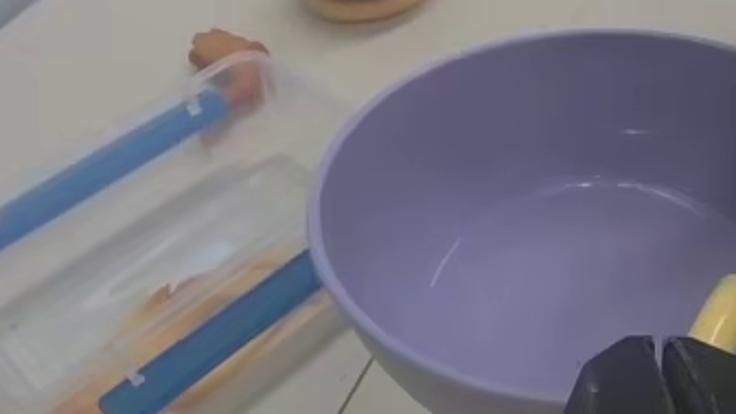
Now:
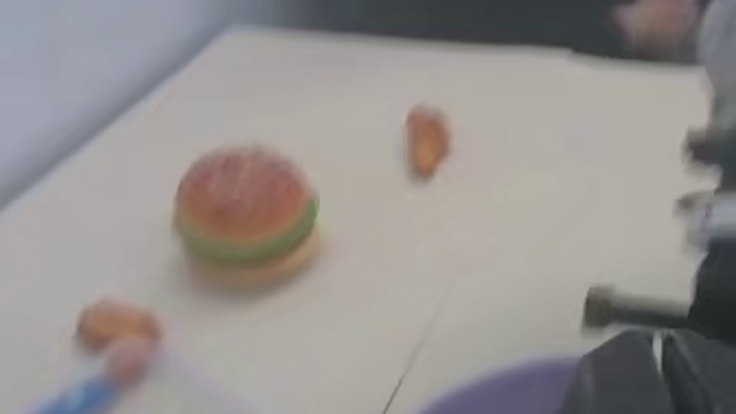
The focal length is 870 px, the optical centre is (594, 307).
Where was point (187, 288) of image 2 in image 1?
[297, 21]
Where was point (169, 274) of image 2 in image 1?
[281, 7]
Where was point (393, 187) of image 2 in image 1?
out of view
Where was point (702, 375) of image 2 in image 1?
on the gripper
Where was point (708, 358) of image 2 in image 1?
on the gripper
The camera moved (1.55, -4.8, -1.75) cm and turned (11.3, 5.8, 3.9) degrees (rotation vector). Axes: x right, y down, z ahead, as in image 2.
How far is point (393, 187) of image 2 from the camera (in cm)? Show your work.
Match in image 1: out of view, so can't triangulate
Estimated depth ≈ 68.0 cm
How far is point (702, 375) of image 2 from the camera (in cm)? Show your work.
Match in image 1: it moves with the camera, so can't triangulate
Estimated depth ≈ 7.8 cm
